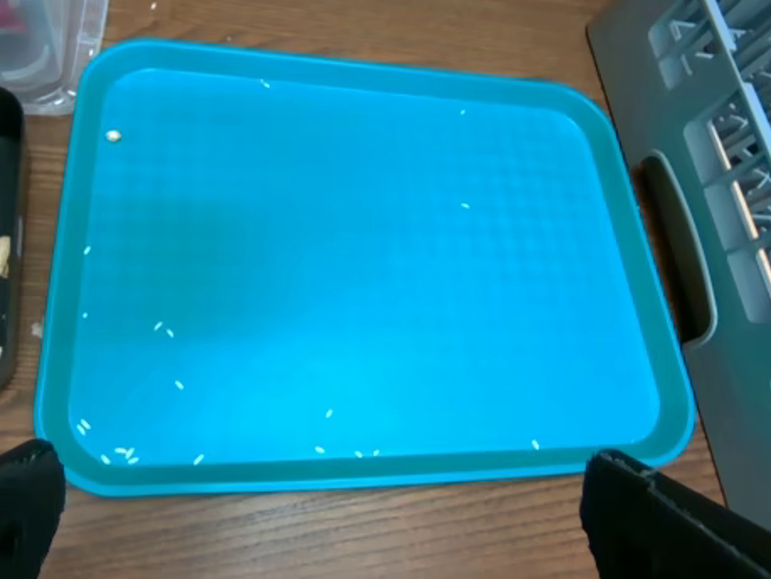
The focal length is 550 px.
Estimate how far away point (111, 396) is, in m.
0.308
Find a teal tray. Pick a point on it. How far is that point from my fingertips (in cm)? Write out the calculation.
Where the fingertips would meet: pixel (318, 471), depth ≈ 9.5 cm
Teal tray: pixel (362, 219), depth ≈ 38.4 cm
Ahead = object depth - fingertip depth = 38.4 - 9.5 = 28.9 cm
Right of the fingertips ≈ 2.8 cm
Down from the fingertips ≈ -7.5 cm
Distance = √(ahead² + right² + down²) = √(28.9² + 2.8² + (-7.5)²) = 30.0 cm
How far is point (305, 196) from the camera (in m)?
0.382
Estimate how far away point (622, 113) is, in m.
0.465
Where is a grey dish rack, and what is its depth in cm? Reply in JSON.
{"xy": [717, 46], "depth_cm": 38.4}
